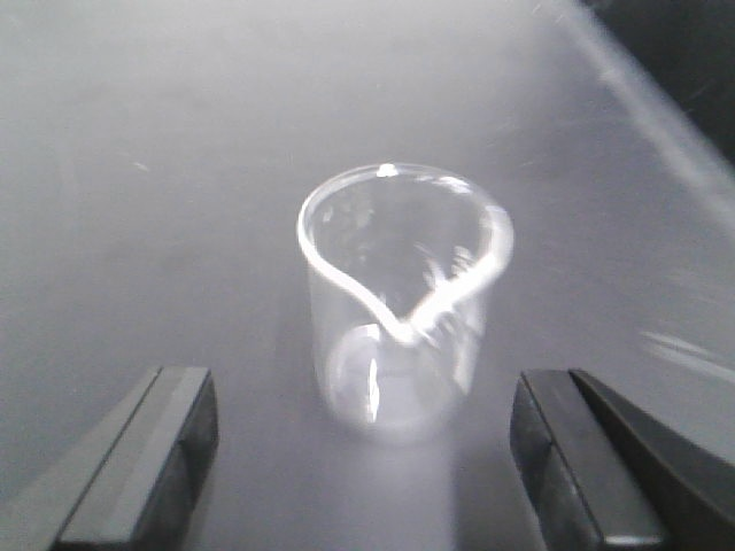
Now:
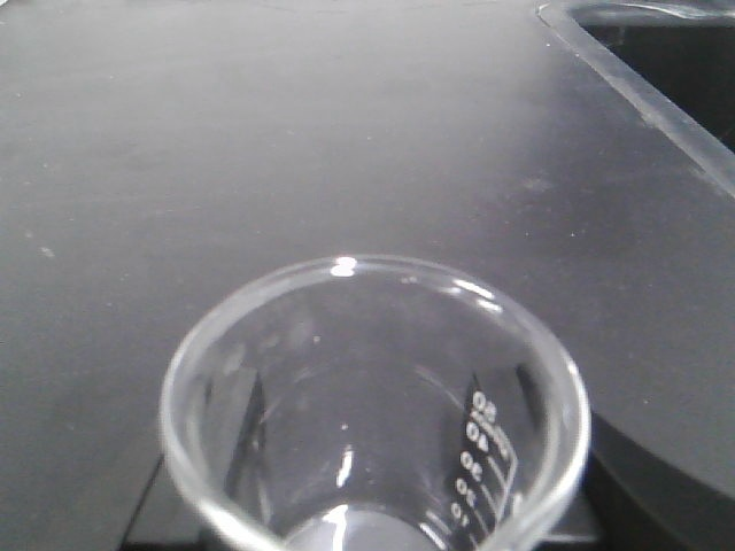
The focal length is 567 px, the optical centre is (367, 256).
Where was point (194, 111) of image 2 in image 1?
[233, 62]
